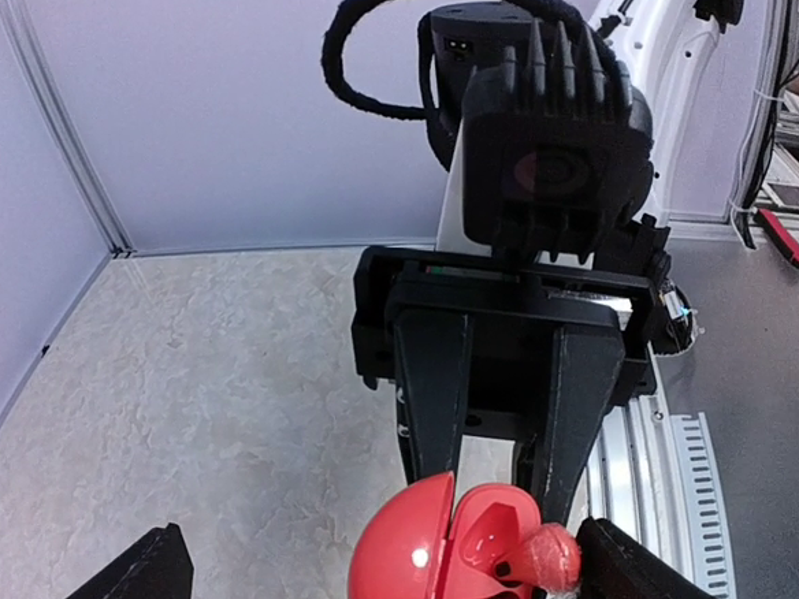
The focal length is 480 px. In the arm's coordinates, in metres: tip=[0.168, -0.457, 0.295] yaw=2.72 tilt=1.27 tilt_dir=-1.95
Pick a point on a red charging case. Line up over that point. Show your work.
Red charging case: pixel (423, 568)
Where the gripper would land: (378, 555)
Error right in the picture ≈ 0.009 m
Error up in the picture ≈ -0.006 m
Picture right, in the arm's axes = (cos(yaw), sin(yaw)) = (cos(2.72), sin(2.72)) = (-0.912, 0.409)
Picture up, in the arm's axes = (-sin(yaw), cos(yaw)) = (-0.409, -0.912)
Move = error right × picture right + error up × picture up = 0.009 × (-0.912, 0.409) + (-0.006) × (-0.409, -0.912) = (-0.006, 0.009) m
Target = tip + move = (0.168, -0.457) + (-0.006, 0.009) = (0.162, -0.448) m
Length of the move = √((-0.006)² + 0.009²) = 0.011 m
Lined up before moving (within 0.02 m)? 0.011 < 0.02, so yes
